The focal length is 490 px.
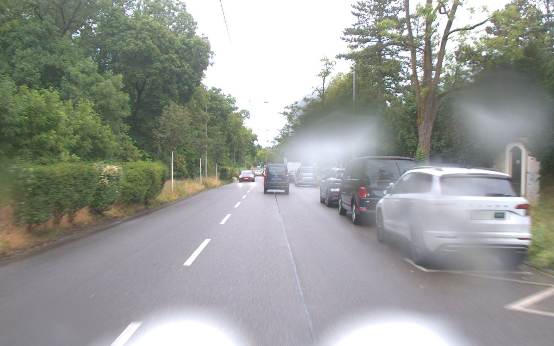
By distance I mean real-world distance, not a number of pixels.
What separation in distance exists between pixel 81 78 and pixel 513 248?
102 feet

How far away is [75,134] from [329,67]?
29.6 m

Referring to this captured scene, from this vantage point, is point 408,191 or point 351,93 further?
point 351,93

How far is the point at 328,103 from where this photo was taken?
61471 mm

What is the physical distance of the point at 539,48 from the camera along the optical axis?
1948 cm

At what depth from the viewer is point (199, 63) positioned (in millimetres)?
45966

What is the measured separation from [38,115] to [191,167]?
4576 centimetres

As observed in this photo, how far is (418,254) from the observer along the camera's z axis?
26.7 ft

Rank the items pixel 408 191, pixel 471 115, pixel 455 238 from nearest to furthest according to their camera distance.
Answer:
pixel 455 238, pixel 408 191, pixel 471 115

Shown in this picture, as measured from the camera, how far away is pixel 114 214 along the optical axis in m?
15.4

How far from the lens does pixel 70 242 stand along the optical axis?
1078 centimetres

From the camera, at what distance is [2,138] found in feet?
75.8

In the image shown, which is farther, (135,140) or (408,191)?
(135,140)

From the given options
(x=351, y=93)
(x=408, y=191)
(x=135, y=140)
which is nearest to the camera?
(x=408, y=191)

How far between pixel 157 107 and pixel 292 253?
3639 centimetres

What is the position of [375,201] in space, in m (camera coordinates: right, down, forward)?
(2.75, 0.76, 13.61)

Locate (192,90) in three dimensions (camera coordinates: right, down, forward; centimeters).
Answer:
(-793, -738, 4553)

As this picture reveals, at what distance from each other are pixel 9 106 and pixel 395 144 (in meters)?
20.4

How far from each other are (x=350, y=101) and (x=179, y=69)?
18.7 meters

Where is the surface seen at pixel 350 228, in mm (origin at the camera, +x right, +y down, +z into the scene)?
(1991, 1435, 13084)

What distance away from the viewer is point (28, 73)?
104 ft

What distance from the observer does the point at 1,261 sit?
848 centimetres

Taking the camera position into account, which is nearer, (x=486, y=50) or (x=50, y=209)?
(x=50, y=209)
